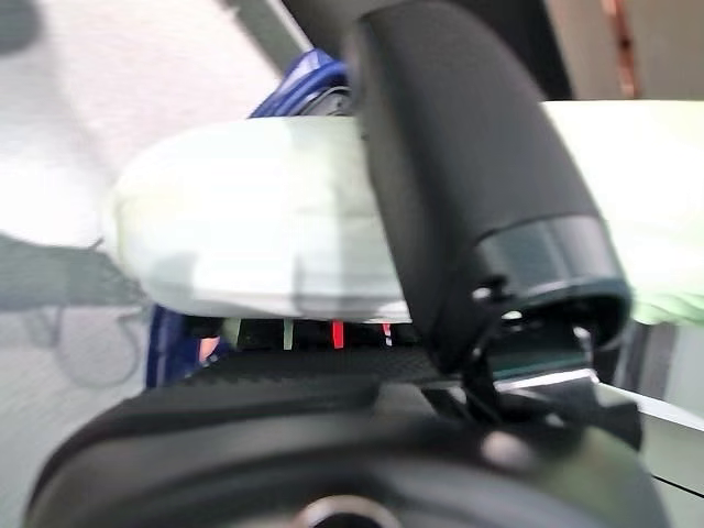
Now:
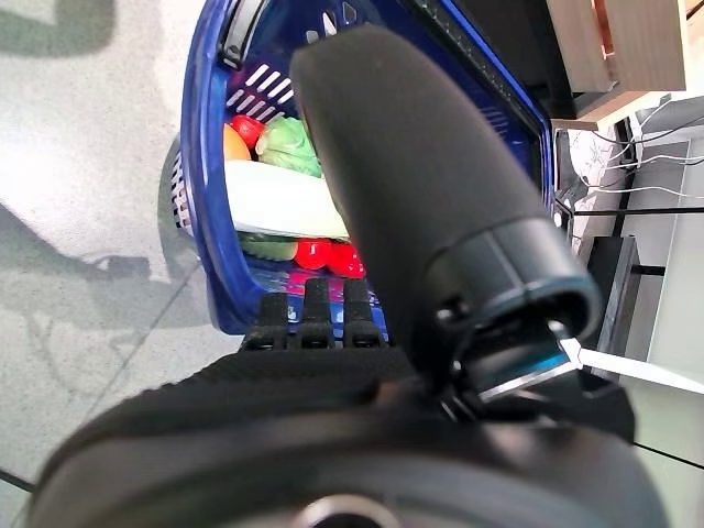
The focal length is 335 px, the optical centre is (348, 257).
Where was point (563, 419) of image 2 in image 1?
on the gripper
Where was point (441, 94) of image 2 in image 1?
on the gripper
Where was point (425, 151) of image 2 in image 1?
moved
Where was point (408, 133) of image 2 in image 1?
moved
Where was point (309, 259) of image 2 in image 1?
hidden
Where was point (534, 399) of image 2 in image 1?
on the gripper
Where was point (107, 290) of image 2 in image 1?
[115, 400]
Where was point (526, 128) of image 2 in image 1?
hidden
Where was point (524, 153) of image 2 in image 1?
hidden
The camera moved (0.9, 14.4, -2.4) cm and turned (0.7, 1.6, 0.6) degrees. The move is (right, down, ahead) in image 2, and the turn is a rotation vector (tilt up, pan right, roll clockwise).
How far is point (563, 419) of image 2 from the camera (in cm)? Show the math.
Same point in image 1: it moves with the camera, so can't triangulate
Depth ≈ 5.1 cm
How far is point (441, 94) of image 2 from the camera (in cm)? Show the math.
Same point in image 1: it moves with the camera, so can't triangulate
Depth ≈ 6.1 cm
